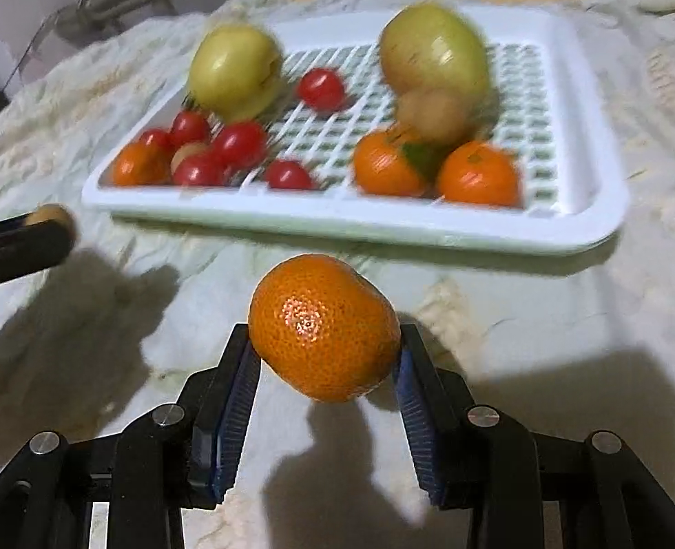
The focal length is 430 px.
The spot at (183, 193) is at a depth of 205 mm.
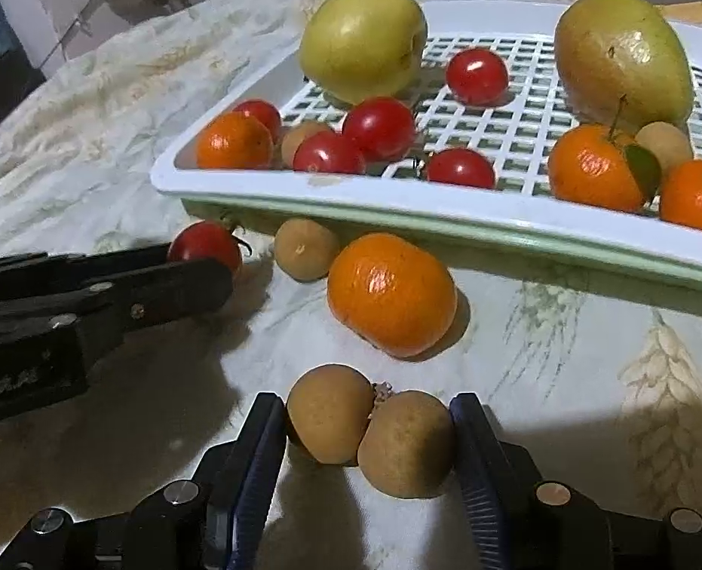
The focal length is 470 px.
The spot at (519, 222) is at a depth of 130 mm.
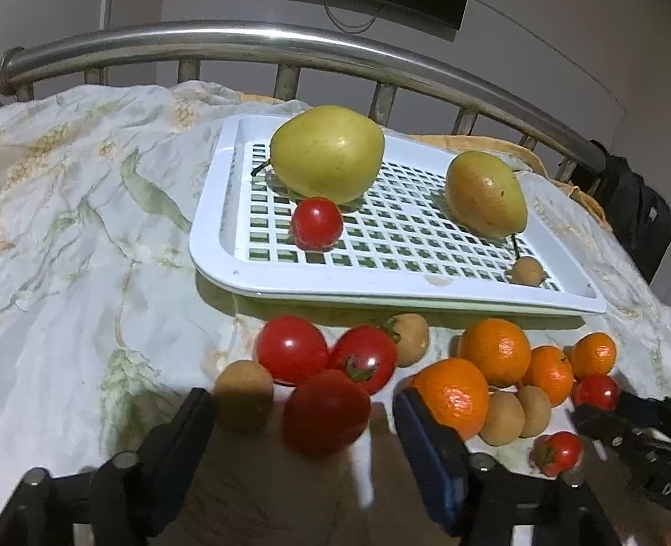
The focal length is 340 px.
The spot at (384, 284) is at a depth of 147 mm.
